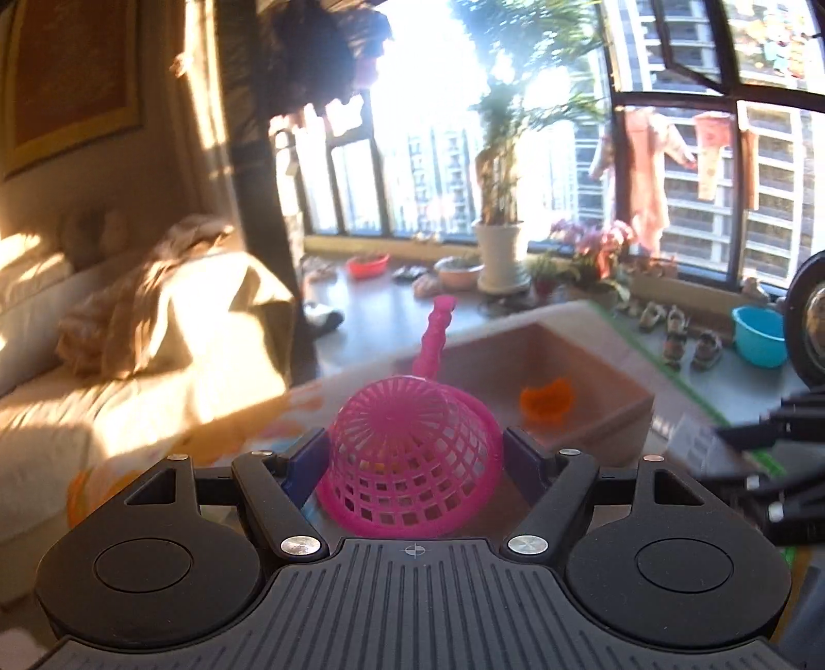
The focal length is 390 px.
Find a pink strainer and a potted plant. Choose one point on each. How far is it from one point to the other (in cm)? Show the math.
Pink strainer: pixel (416, 447), depth ≈ 12.7 cm
Potted plant: pixel (537, 35), depth ≈ 144.8 cm
Difference across the image ≈ 171.7 cm
Depth difference = 144.8 − 12.7 = 132.1 cm
Straight-line distance = √(difference across the image² + depth difference²) = √(171.7² + 132.1²) = 216.6 cm
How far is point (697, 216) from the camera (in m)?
1.579
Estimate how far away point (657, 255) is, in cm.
182.7
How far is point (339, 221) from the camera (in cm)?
375.8
